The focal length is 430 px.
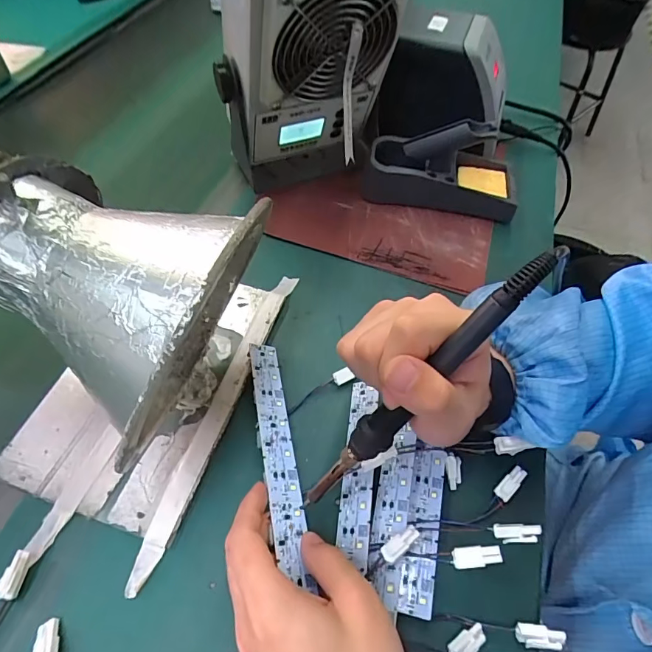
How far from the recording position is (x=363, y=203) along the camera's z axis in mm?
482

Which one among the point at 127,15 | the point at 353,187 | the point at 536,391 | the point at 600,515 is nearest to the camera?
the point at 536,391

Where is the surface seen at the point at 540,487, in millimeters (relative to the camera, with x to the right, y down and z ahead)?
(151, 114, 302)

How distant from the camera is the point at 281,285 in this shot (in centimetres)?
41.4

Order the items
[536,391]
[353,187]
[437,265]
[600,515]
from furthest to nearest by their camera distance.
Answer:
[353,187] → [437,265] → [600,515] → [536,391]

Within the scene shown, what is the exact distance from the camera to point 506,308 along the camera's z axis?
191 millimetres

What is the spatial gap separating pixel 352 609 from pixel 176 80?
0.913m

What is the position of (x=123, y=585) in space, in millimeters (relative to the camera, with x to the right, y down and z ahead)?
(-126, 162, 267)

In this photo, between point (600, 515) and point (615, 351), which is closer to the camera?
point (615, 351)

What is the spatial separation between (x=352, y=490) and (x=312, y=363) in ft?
0.368

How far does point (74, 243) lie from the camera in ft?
0.700

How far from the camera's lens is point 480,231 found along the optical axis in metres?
0.468

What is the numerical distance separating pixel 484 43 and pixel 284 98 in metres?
0.231

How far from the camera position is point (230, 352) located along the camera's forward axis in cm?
36.8

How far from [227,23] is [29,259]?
0.343 meters

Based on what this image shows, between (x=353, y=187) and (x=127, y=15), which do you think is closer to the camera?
(x=353, y=187)

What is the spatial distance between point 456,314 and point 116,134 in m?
0.896

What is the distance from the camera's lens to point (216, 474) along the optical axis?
309mm

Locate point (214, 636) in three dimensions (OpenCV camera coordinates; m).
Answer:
(-0.066, 0.184, 0.255)

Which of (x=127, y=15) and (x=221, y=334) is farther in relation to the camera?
(x=127, y=15)

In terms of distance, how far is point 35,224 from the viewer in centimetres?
21.5

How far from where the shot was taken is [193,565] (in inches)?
10.85

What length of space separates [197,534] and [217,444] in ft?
0.202
